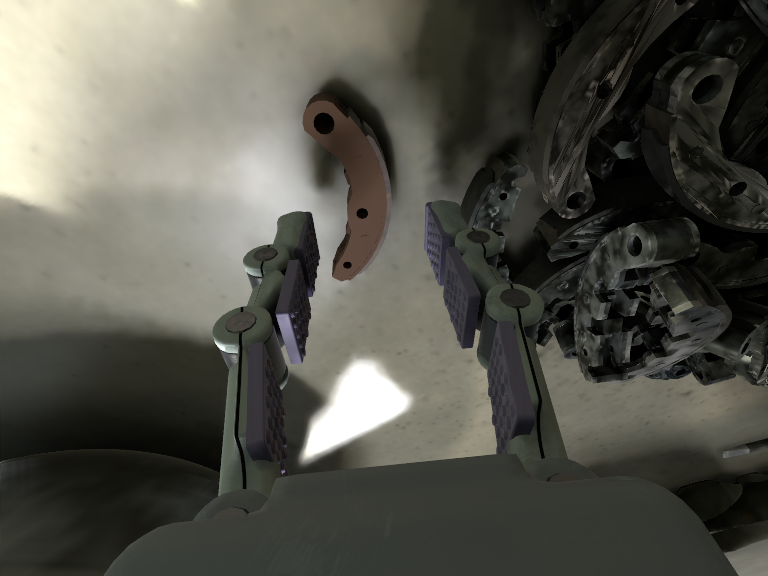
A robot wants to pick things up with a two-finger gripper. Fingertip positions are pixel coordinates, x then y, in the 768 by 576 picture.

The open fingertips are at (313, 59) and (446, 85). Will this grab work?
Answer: No

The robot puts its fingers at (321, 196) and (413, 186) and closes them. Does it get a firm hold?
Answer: Yes

